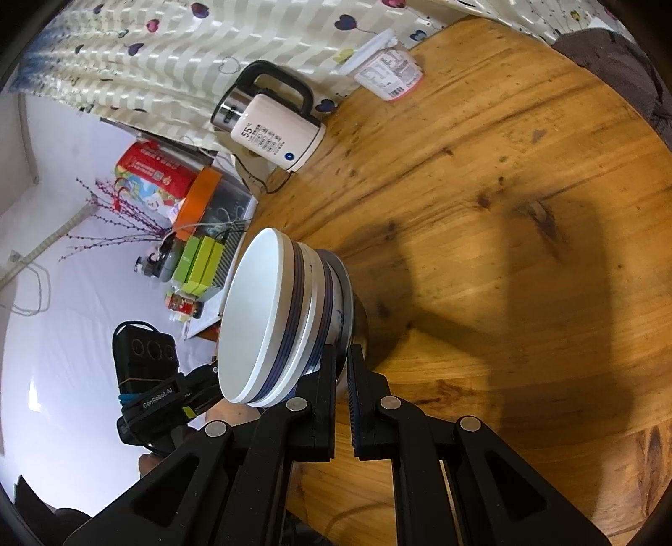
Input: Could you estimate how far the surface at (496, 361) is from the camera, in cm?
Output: 11.8
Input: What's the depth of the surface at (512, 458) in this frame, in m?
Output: 0.046
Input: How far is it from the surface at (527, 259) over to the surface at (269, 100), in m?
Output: 0.534
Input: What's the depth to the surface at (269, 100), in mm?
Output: 420
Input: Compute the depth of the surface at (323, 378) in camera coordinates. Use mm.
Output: 94
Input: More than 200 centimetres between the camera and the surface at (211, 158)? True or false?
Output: false
